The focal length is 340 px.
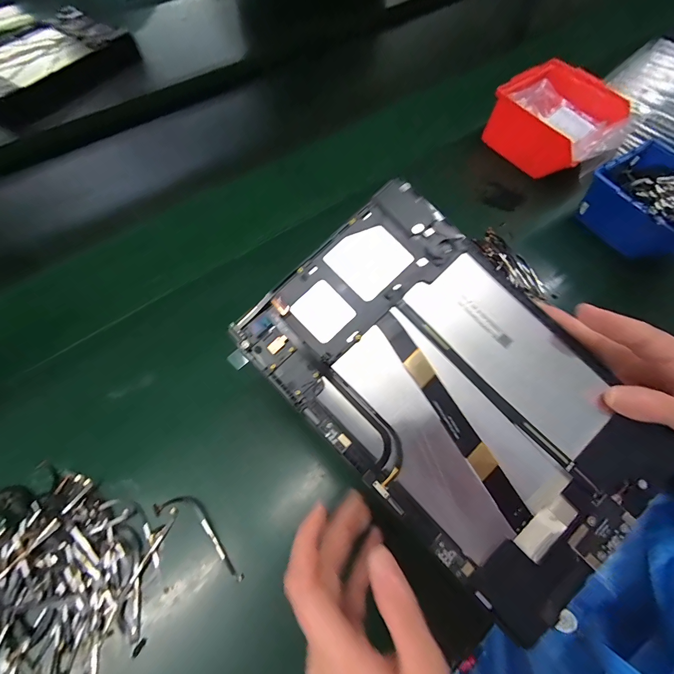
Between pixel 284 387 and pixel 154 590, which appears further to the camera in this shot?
pixel 154 590

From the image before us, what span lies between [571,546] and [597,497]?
0.031 meters

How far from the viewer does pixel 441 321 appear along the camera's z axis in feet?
0.707

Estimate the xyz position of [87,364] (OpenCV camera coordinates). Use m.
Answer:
(-0.285, 0.032, 0.391)

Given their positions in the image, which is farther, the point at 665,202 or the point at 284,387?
the point at 665,202

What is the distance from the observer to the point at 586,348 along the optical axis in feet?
0.699

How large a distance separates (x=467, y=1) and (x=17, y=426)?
1.146 meters

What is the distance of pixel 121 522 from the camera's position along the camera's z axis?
0.264m

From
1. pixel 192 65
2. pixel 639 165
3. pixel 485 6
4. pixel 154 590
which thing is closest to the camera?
pixel 154 590

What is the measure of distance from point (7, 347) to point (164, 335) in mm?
193

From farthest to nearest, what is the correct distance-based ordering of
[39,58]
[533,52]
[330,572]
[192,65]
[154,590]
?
[533,52], [192,65], [39,58], [154,590], [330,572]

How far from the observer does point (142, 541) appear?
0.860 ft

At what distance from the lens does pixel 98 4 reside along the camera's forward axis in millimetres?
740

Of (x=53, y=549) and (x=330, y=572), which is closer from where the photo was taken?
(x=330, y=572)

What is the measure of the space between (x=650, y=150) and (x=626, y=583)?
43.5 cm

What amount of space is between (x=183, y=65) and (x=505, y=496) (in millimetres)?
1398

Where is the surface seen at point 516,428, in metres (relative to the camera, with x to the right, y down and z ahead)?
(0.107, 0.054, 0.203)

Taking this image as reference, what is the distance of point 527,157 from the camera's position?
429 millimetres

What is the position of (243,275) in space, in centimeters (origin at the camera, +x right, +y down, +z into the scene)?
(-14.0, -9.1, 51.0)

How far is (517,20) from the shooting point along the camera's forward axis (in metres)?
1.138

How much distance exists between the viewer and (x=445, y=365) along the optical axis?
212 mm

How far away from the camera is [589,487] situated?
7.59 inches

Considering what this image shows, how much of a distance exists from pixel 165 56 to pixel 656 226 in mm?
1310
